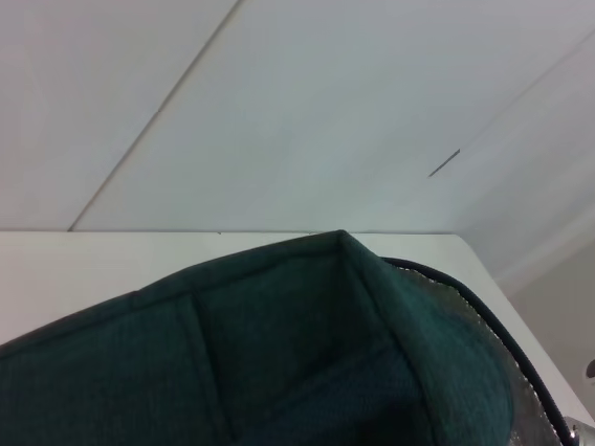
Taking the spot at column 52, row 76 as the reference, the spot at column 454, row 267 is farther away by 0.523 m.
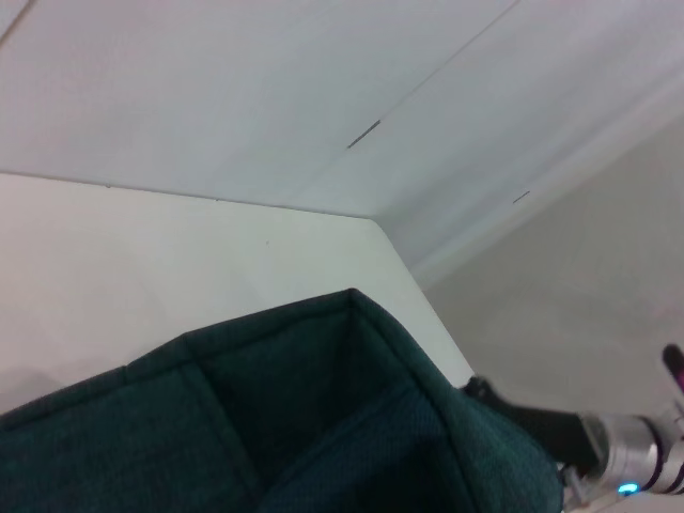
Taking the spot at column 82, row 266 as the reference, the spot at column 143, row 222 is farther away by 0.078 m.
